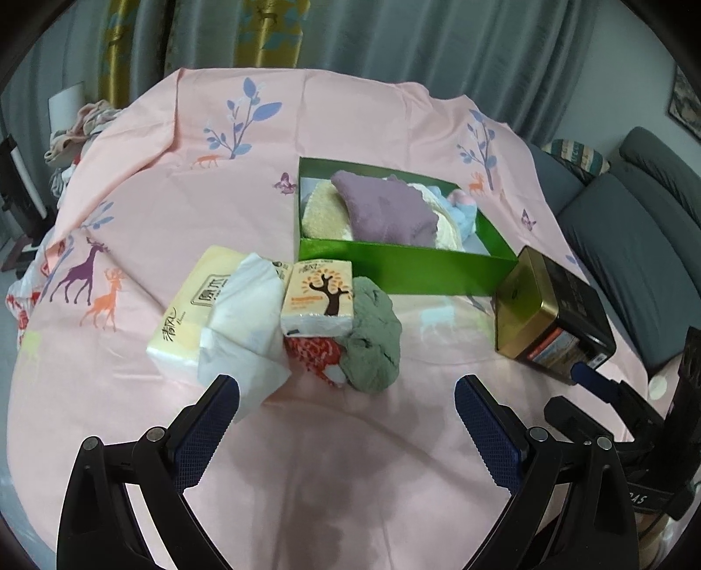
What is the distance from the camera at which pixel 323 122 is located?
0.474 meters

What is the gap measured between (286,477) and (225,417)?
0.106 m

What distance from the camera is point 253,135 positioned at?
1.504ft

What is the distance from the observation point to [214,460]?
0.153m

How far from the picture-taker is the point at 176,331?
161mm

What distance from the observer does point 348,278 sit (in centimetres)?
21.8

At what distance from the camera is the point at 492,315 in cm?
31.7

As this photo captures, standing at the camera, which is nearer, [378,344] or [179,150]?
[378,344]

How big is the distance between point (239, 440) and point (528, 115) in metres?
1.571

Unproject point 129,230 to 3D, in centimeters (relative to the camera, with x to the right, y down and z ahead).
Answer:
(-29.9, -9.4, 27.2)

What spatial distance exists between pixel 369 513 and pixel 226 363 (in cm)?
14.5

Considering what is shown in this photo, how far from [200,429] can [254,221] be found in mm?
313

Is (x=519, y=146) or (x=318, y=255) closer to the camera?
(x=318, y=255)

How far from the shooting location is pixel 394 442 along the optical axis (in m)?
0.190

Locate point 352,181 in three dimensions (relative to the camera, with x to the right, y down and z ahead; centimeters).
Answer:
(0.5, -12.8, 27.5)

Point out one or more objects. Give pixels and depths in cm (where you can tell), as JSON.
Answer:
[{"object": "large yellow tissue pack", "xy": [192, 307], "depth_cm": 17.4}, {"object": "purple towel", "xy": [386, 205], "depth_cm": 27.7}, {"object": "green box", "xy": [407, 270], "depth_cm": 27.5}, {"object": "grey sofa", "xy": [635, 245]}, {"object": "white plastic wrapper", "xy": [246, 324], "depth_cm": 18.1}, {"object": "grey-green scrunchie cloth", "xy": [373, 337], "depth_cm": 19.8}]

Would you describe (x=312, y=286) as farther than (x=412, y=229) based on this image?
No

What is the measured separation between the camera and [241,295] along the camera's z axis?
190mm
